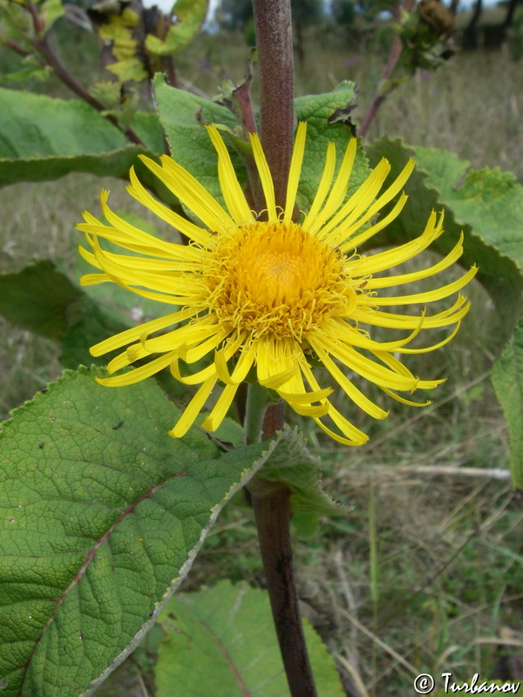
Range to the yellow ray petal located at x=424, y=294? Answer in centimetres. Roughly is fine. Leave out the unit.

18

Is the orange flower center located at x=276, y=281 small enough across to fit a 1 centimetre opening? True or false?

False

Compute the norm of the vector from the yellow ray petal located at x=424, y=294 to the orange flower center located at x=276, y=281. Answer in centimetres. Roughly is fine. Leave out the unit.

3

